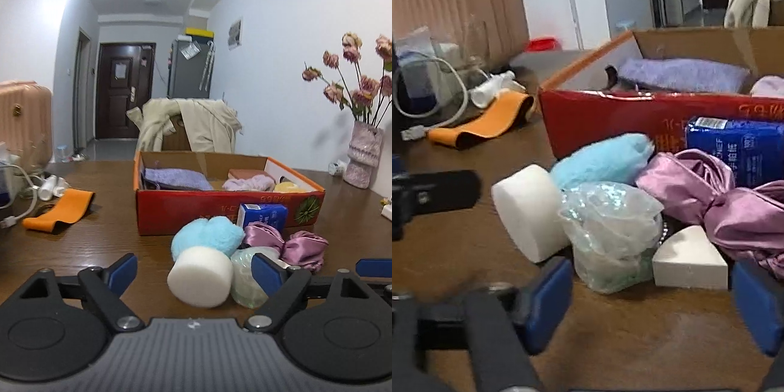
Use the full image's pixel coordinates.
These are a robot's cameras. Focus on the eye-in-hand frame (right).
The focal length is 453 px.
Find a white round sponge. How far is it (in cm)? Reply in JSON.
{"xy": [531, 212], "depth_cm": 26.9}
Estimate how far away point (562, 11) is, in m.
2.953
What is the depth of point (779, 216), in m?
0.241
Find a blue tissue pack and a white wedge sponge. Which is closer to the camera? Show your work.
Blue tissue pack: pixel (740, 148), depth: about 31.7 cm
White wedge sponge: pixel (689, 263), depth: about 25.5 cm
Compare the depths: 25.5 < 31.7
Answer: white wedge sponge
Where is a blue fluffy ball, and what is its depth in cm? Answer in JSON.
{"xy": [604, 160], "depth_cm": 30.4}
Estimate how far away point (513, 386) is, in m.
0.060
